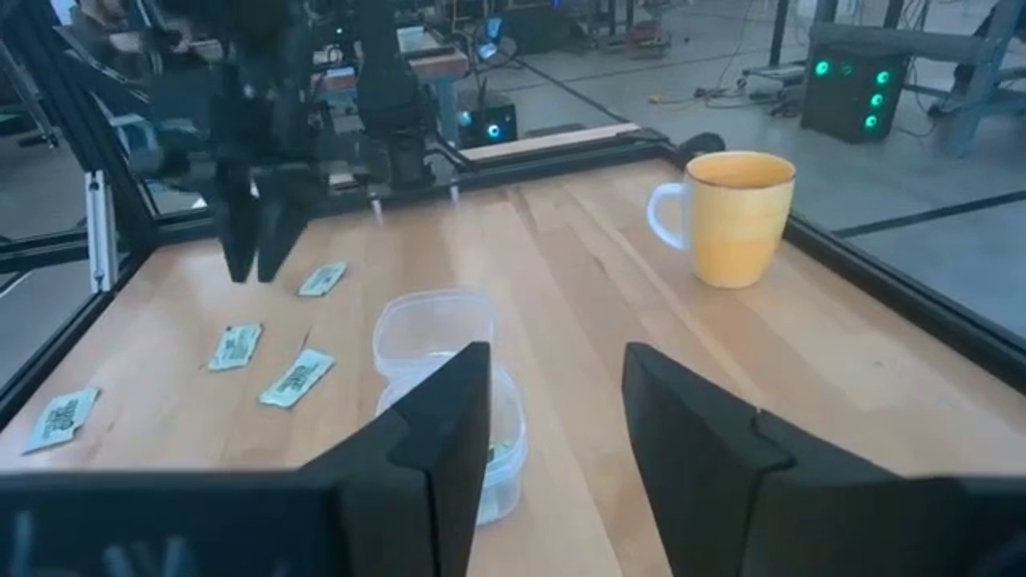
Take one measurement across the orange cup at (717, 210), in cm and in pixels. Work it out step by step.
Actual size ≈ 11.9 cm
Edges: (698, 275), (735, 152)
Apparent size = √((735 − 698)² + (275 − 152)²) = 128 px
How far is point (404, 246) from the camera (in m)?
0.63
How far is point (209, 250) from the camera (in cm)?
68.2
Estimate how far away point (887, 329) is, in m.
0.41
